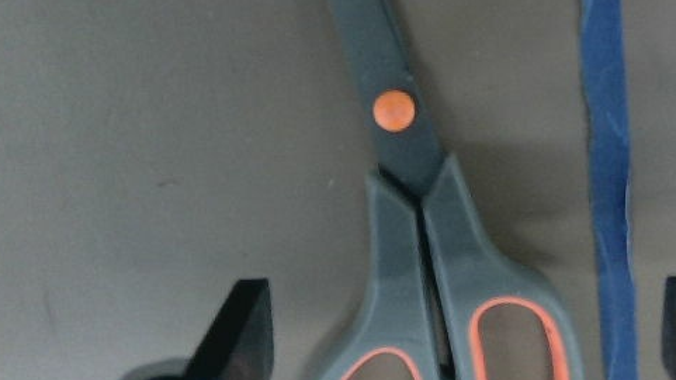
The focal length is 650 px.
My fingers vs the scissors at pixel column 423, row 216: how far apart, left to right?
It's 0.9 cm left.
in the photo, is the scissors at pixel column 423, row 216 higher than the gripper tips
Yes.
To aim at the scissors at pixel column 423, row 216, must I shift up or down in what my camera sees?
Nudge it up.
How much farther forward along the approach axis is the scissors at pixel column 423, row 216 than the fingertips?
1.8 cm forward.
